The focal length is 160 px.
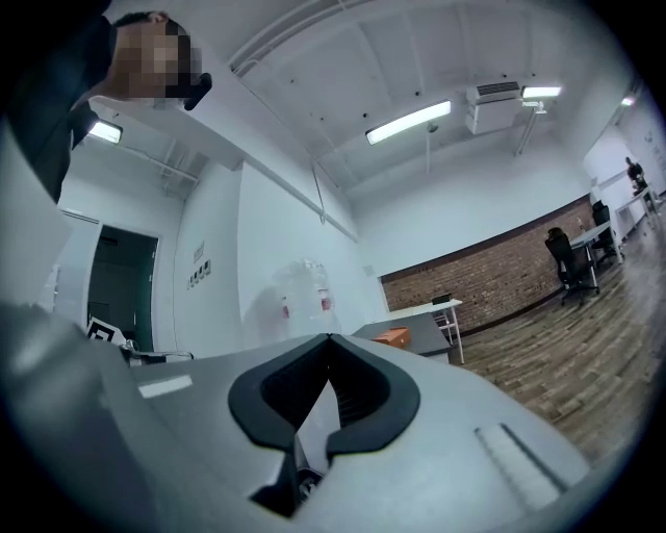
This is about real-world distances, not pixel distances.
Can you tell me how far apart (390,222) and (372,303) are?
4.585 ft

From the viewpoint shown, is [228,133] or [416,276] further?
[416,276]

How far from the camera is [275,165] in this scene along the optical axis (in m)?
1.148

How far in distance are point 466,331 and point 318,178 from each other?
10.130 ft

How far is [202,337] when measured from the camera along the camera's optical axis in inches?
29.70

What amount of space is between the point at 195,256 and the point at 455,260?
3153mm

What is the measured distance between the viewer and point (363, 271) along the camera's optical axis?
2468 millimetres

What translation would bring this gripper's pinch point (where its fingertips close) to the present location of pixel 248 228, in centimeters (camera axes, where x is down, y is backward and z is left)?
(-23.6, -70.1, 47.5)

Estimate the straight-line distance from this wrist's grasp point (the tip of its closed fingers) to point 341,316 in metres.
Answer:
1.364

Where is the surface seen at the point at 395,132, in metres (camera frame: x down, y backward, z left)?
(-1.465, -1.424, -0.705)

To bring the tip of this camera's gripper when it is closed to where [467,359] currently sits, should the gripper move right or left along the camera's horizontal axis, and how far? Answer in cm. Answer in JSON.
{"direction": "right", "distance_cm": 148.8}

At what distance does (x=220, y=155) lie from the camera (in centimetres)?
81.1

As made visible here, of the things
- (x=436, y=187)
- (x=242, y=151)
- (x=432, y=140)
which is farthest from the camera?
(x=436, y=187)

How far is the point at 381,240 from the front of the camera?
2.612 meters

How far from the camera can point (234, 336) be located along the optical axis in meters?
0.599

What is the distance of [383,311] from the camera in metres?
2.318

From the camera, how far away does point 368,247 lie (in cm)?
265.9

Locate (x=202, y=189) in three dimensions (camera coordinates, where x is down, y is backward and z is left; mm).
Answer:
(-746, -1272, 1381)

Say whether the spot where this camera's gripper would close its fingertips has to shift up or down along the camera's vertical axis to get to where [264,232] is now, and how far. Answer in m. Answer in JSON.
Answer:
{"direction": "up", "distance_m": 0.229}

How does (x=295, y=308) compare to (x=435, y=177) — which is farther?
(x=435, y=177)

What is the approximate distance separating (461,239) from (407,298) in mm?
1242

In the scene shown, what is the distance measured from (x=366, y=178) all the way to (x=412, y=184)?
32.72 inches

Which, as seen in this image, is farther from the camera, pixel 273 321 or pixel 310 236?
pixel 310 236

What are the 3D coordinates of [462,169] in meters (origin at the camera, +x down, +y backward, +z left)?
(-1.589, -2.021, -2.217)

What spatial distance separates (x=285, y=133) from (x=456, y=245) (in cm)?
276.5

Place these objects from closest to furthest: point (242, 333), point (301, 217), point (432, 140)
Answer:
point (242, 333) < point (301, 217) < point (432, 140)

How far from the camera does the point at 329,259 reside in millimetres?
1562
